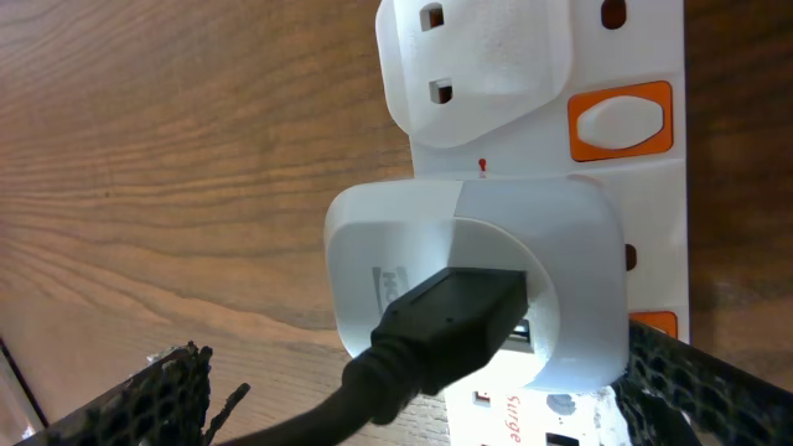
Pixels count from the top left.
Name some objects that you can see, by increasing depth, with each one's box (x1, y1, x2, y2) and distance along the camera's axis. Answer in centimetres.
- white power strip: [377, 0, 689, 446]; 9.0 cm
- white plug: [375, 0, 572, 147]; 10.0 cm

